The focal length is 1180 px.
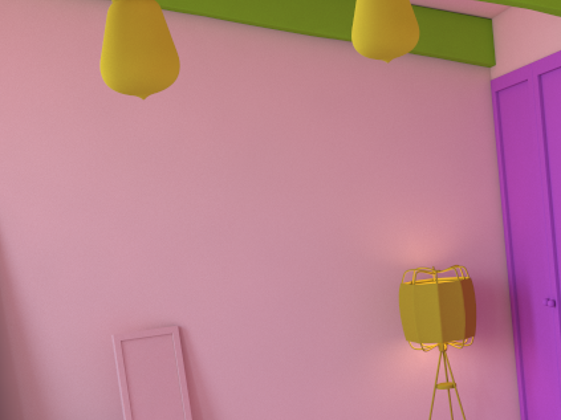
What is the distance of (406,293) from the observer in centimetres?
690

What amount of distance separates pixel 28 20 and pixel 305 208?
1997 millimetres

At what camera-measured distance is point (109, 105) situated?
7094mm

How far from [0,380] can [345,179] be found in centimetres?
241

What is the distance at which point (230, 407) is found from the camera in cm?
715

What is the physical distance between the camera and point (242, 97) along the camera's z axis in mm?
7167

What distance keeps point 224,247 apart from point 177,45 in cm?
125

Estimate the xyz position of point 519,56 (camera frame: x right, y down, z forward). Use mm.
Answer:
(1350, -867, 6693)

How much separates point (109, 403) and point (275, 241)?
141 cm

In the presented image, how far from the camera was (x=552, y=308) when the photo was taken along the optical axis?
6481 millimetres

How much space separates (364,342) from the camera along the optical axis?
7224 mm

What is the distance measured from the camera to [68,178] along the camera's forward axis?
7.07 metres

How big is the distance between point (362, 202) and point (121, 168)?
1.48 m

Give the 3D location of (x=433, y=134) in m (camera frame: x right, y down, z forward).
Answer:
(0.94, -0.46, 7.27)

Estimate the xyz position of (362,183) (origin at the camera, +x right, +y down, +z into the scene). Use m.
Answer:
(0.50, -0.16, 7.23)

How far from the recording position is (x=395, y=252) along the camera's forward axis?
7.25 metres

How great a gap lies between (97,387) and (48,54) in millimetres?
2015

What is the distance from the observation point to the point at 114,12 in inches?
58.6
